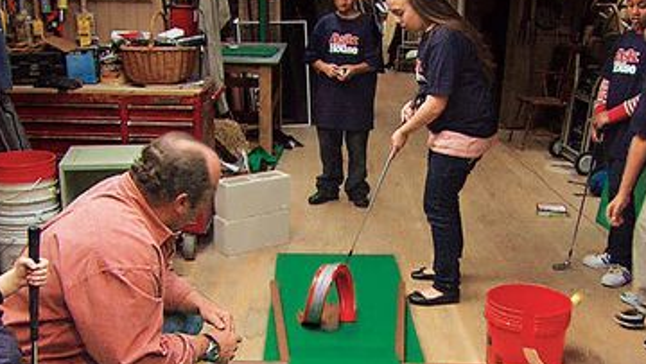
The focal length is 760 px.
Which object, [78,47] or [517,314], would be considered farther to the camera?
[78,47]

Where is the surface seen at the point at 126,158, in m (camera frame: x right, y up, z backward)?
(-0.98, 0.11, -3.83)

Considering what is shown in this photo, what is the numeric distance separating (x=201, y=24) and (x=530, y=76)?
13.3ft

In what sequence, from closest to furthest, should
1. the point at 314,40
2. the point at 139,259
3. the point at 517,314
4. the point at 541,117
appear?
the point at 139,259 → the point at 517,314 → the point at 314,40 → the point at 541,117

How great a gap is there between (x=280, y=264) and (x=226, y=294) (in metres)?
0.34

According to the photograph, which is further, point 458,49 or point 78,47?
point 78,47

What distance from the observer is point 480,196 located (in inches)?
220

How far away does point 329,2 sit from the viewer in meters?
8.64

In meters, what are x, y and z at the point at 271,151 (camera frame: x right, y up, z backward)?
(-0.42, 0.25, -6.34)

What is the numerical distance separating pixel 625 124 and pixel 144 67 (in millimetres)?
2568

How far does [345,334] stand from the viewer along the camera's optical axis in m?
3.16

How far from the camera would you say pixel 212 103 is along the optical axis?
4.74 metres

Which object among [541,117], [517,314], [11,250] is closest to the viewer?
[517,314]

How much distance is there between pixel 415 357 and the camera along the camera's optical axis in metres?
3.13

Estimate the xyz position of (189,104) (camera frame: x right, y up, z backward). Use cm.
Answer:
(-72, 41, -418)

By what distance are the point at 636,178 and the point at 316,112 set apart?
2259mm

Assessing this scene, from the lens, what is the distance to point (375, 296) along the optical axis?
3.53m

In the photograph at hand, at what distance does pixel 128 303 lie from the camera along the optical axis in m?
2.01

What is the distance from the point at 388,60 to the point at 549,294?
433 inches

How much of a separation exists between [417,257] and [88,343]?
2.53 meters

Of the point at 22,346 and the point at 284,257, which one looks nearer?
the point at 22,346

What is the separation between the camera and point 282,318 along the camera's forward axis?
328cm

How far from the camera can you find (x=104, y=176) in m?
3.97
